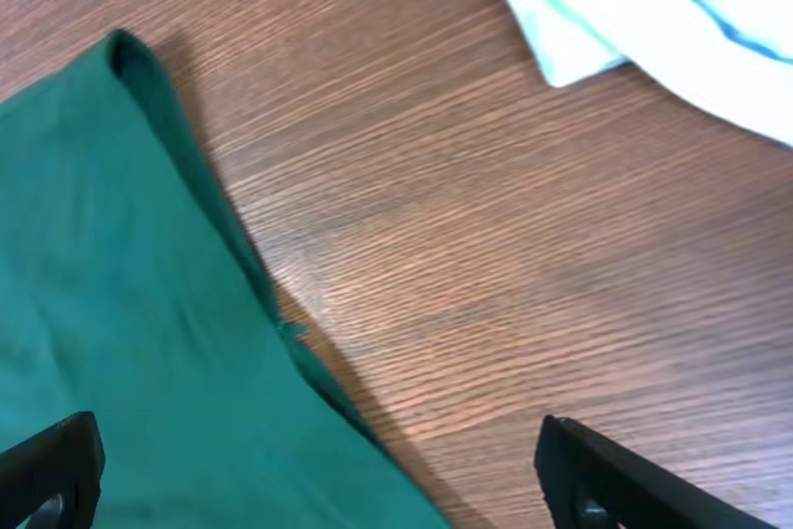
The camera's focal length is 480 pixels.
**Give the end-effector-frame move to the fabric near (718, 49), all three parts. [m] Round it.**
0.14 m to the right, 0.07 m up, 0.11 m forward

**The green cloth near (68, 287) sits on which side of the fingers, left or right?**
left

**Give me the range from the camera to the green cloth. [m] Round it.**
0.27 m

